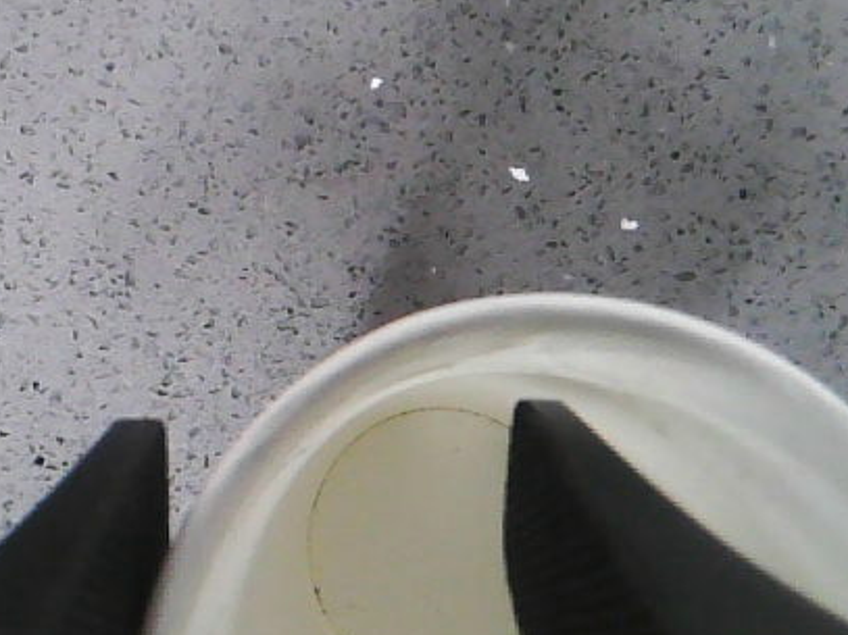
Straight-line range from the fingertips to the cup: 4 in.
